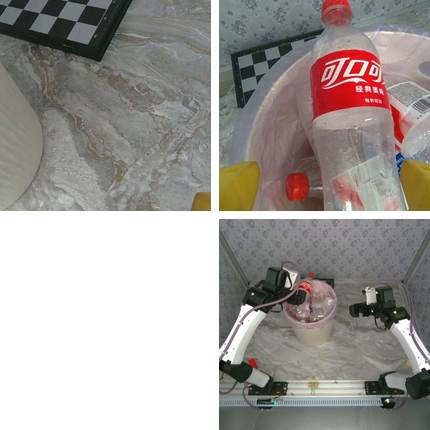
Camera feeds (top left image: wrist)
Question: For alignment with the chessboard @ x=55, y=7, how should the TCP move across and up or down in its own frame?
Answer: Aligning the claw with the chessboard @ x=55, y=7 in the gripper frame takes 3.3 cm left and 6.9 cm up.

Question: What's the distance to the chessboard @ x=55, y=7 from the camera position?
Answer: The chessboard @ x=55, y=7 has a depth from the camera of 44.1 cm.

